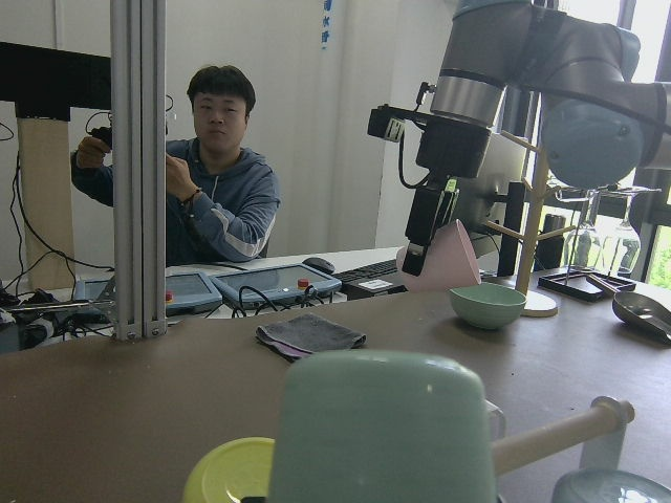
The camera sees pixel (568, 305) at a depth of 104 cm.
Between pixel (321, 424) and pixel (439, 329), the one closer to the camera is pixel (321, 424).
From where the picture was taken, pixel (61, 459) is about 44 cm away.
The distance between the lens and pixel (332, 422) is 9 cm.
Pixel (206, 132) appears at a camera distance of 137 cm.
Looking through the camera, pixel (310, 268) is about 141 cm away.
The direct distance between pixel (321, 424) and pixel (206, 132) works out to 138 cm.
